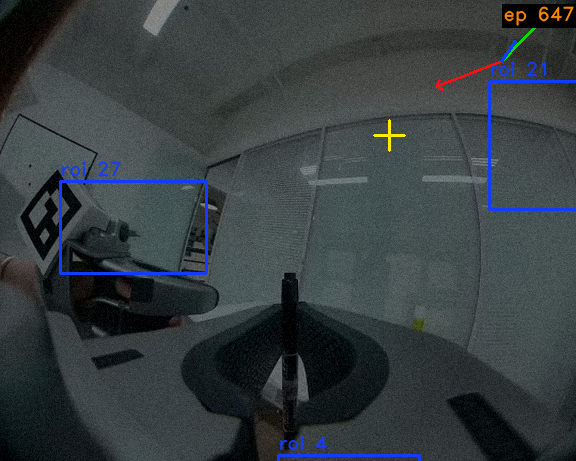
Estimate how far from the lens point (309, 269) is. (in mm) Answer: 1085 millimeters
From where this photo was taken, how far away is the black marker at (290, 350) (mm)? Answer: 100 millimeters
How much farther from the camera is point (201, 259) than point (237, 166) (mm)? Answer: 545 millimeters
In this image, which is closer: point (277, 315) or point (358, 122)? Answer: point (277, 315)
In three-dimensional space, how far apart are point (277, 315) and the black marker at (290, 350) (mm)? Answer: 31 millimeters
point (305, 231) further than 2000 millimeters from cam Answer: no
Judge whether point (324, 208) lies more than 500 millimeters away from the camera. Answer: yes
